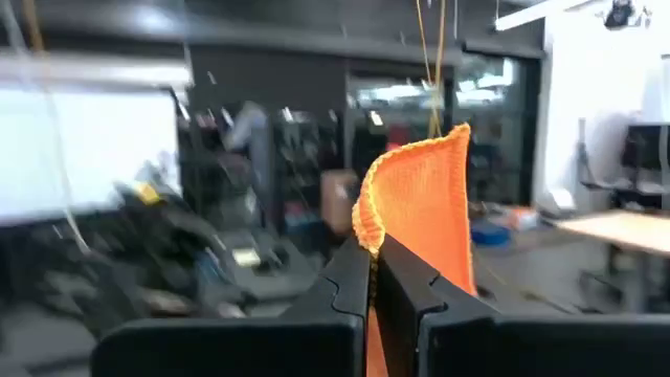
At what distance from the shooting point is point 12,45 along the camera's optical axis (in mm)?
2354

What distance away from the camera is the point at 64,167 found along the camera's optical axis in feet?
8.124

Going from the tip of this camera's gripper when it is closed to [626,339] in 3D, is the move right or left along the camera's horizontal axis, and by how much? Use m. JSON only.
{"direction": "right", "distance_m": 0.019}

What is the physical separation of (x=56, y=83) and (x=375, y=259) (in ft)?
10.697

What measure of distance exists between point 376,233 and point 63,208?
3.176 metres

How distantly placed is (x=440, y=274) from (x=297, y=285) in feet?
3.212

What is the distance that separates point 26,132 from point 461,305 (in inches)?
127.62

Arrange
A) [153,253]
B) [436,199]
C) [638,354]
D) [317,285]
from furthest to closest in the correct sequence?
[153,253], [436,199], [317,285], [638,354]

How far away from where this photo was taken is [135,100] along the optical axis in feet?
8.634

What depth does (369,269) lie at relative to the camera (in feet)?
0.265

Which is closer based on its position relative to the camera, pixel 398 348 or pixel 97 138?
pixel 398 348

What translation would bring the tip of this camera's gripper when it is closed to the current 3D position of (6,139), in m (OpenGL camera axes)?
(-2.324, 0.368, -2.218)

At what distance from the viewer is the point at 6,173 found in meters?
2.341

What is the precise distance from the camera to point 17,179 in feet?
7.771

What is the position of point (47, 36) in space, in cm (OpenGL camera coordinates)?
(-211.4, 111.0, -242.1)

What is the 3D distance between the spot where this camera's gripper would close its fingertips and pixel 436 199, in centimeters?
4.3

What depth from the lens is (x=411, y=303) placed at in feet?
0.211

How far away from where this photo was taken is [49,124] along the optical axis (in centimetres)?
242.0

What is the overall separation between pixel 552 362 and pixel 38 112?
325.6 centimetres

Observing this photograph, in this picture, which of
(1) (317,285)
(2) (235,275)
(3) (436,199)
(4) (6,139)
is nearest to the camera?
(1) (317,285)

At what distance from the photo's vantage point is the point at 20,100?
2344 mm

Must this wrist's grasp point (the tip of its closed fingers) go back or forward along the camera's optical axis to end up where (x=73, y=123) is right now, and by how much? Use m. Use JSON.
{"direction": "forward", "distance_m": 2.369}

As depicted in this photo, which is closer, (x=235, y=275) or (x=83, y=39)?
(x=235, y=275)

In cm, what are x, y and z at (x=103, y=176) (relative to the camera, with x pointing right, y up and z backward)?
(-182.9, 10.7, -258.5)

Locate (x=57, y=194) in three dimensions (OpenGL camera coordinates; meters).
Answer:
(-2.093, -0.029, -2.474)

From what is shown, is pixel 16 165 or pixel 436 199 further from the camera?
pixel 16 165

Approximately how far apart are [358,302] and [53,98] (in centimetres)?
321.2
